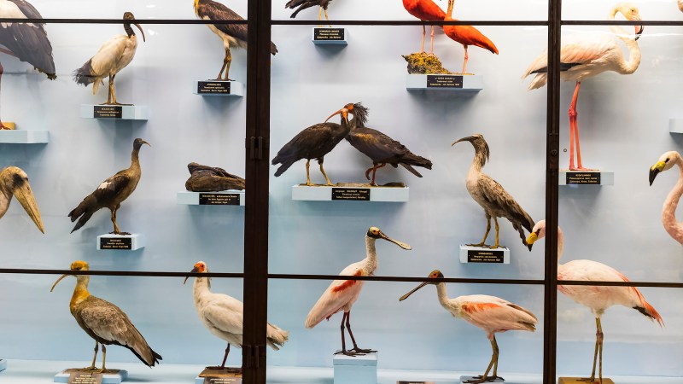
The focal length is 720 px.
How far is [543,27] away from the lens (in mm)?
3146

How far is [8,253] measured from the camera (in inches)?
130

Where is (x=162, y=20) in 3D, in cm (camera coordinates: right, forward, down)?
(-80, 326, -77)

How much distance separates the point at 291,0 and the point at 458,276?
144cm

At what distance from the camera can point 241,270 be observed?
3223mm

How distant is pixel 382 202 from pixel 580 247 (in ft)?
2.92

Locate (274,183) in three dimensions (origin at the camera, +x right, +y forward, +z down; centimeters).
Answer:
(-30, 321, -4)

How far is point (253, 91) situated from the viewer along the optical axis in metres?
3.16

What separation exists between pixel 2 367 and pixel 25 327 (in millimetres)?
202

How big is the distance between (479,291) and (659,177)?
3.07 ft

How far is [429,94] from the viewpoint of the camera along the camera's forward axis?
3236 millimetres

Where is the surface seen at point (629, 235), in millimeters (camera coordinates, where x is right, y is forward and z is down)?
(1270, 3195, 190)

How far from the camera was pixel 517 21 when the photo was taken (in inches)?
125

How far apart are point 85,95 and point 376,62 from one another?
4.37ft

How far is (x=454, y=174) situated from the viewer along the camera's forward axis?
3225 millimetres

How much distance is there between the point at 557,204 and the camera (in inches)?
123

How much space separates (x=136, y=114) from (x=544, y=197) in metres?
1.85

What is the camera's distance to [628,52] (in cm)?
319
